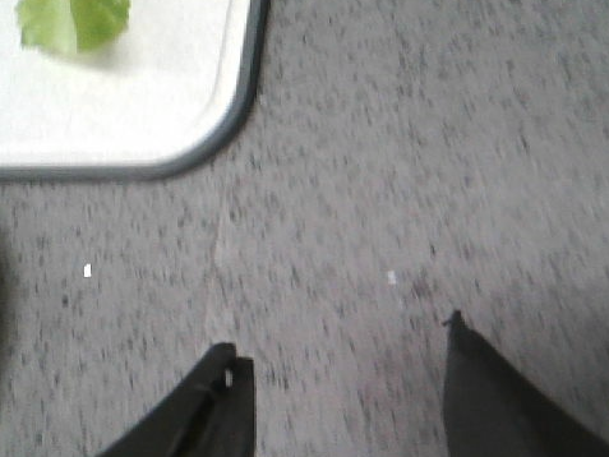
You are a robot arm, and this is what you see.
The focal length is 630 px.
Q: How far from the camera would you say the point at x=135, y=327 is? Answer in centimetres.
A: 25.3 cm or so.
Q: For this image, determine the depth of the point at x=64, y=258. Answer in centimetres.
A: 27.2 cm or so.
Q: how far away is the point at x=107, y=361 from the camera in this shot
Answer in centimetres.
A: The camera is 25.0 cm from the point at x=107, y=361.
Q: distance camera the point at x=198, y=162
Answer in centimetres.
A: The point at x=198, y=162 sits about 27.2 cm away.
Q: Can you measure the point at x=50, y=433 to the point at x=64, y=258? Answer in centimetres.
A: Approximately 7.0 cm.
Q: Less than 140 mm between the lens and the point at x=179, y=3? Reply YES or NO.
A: NO
